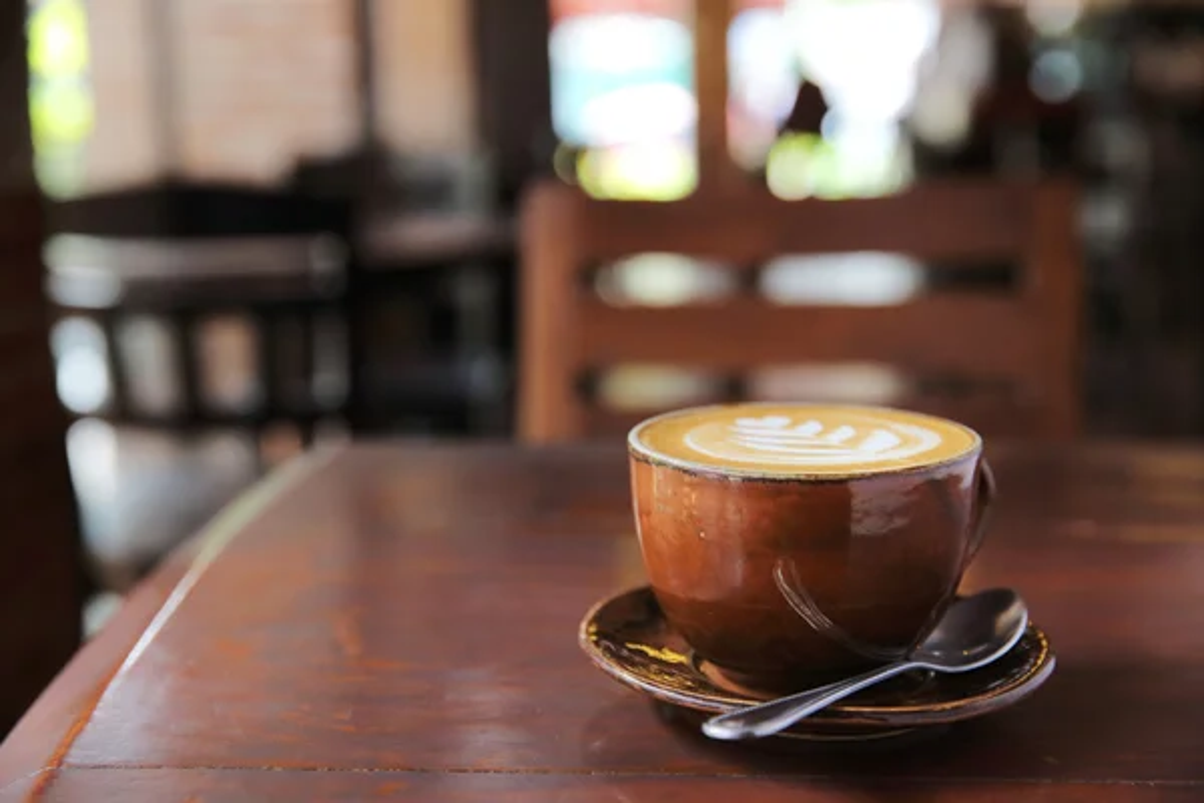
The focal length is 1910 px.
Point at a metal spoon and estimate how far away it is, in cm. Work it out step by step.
Pixel: (936, 653)
Edge pixels: (711, 737), (1024, 613)
Size in the image = √((1024 − 711)² + (737 − 613)²) = 337 px
Real size ≈ 11.3 cm
Distance = focal length × real size ÷ size in the image = 1910 × 11.3 ÷ 337 = 64.0 cm
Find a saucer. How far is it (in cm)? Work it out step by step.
Pixel: (859, 715)
Edge pixels: (582, 647), (1032, 691)
Size in the image = √((1032 − 582)² + (691 − 647)²) = 452 px
Real size ≈ 14.4 cm
Distance = focal length × real size ÷ size in the image = 1910 × 14.4 ÷ 452 = 60.8 cm
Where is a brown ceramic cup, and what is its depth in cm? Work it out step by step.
Pixel: (805, 543)
Edge pixels: (645, 551), (982, 539)
Size in the image = √((982 − 645)² + (551 − 539)²) = 337 px
Real size ≈ 10.6 cm
Distance = focal length × real size ÷ size in the image = 1910 × 10.6 ÷ 337 = 60.1 cm
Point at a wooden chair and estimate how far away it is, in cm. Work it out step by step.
Pixel: (763, 332)
Edge pixels: (522, 300), (1080, 300)
Size in the image = 1080 − 522 = 558 px
Real size ≈ 37.6 cm
Distance = focal length × real size ÷ size in the image = 1910 × 37.6 ÷ 558 = 128.7 cm
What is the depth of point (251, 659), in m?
0.67
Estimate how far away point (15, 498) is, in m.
1.13
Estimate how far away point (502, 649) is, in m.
0.68
